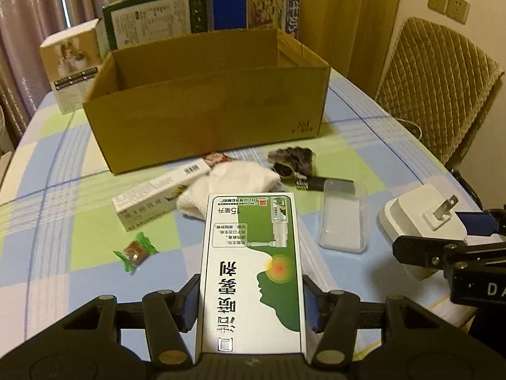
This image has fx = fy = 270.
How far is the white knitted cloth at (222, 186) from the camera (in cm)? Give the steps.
Actual span ≈ 11.5 cm
Edge pixels: (176, 206), (268, 168)
Apparent span = √((268 - 176)² + (206 - 168)²) = 100 px
Depth = focal length × actual span / apparent span = 270 × 11.5 / 100 = 31.1 cm
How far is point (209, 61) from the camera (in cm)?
47.0
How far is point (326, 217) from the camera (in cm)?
33.1
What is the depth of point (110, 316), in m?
0.077
